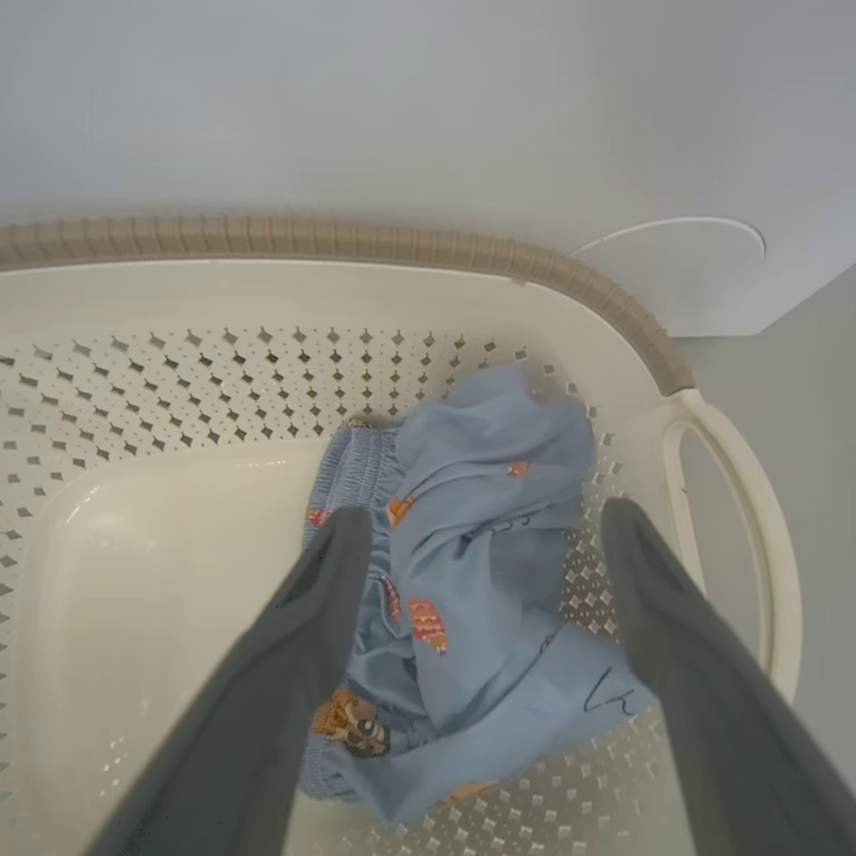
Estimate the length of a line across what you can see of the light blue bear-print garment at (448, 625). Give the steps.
True span: about 12.1 cm
Opposite edges: (402, 424), (485, 780)
Span in pixels = sqrt((485 - 402)^2 + (780 - 424)^2) = 366 px
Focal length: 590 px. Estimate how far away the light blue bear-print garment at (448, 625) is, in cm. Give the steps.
Depth = focal length * true span / span in pixels = 590 * 12.1 / 366 = 19.5 cm
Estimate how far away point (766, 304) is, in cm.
31.3
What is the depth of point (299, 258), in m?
0.19
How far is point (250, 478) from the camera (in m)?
0.29
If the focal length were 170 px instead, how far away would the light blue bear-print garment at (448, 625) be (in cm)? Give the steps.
Depth = focal length * true span / span in pixels = 170 * 12.1 / 366 = 5.6 cm
